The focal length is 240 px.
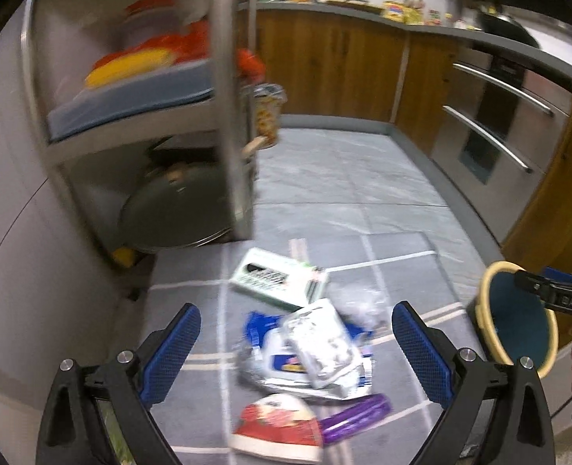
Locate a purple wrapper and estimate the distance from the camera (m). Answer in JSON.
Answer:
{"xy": [354, 416], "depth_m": 0.200}

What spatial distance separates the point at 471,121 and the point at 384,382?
0.976 metres

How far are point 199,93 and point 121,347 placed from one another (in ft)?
1.928

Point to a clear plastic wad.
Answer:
(362, 306)

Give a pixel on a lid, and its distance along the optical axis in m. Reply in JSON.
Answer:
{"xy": [176, 214], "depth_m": 0.465}

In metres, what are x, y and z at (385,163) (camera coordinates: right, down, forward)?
(0.513, -0.360, 1.139)

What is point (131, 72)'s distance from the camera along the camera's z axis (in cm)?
22.8

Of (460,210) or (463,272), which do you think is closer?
(463,272)

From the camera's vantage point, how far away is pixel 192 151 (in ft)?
2.120

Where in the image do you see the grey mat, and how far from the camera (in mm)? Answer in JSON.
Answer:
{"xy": [187, 296], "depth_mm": 333}

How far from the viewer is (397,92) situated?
1.195 meters

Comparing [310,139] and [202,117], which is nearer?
[202,117]

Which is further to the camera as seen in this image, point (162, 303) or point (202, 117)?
point (162, 303)

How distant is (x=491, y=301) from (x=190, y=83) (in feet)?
2.320

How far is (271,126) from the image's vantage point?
1112 mm

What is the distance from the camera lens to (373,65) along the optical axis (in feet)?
3.561

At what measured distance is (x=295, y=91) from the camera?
1215mm

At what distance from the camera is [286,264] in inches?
14.26

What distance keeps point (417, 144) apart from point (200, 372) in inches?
53.17

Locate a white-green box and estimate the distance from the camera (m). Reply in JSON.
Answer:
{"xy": [279, 279], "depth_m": 0.343}

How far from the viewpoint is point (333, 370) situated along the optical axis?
242mm

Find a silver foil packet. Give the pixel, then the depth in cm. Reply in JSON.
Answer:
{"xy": [322, 349], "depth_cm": 25.1}

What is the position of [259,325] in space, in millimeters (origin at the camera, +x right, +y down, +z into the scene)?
(-34, 117, 288)
